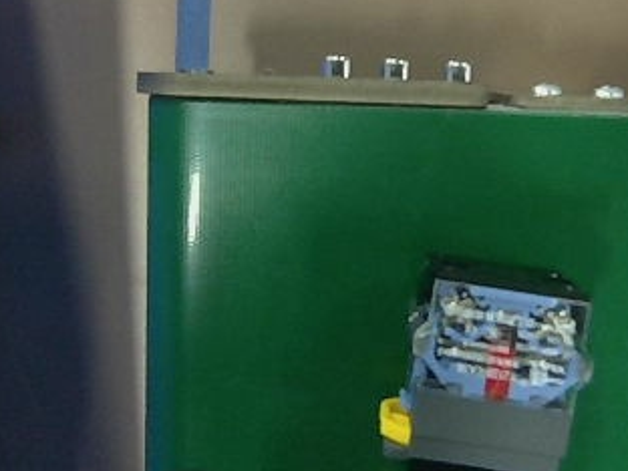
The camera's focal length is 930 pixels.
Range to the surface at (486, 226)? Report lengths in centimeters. 21.4 cm
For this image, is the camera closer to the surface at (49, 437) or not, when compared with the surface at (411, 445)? No
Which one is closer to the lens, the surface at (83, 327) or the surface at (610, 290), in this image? The surface at (610, 290)
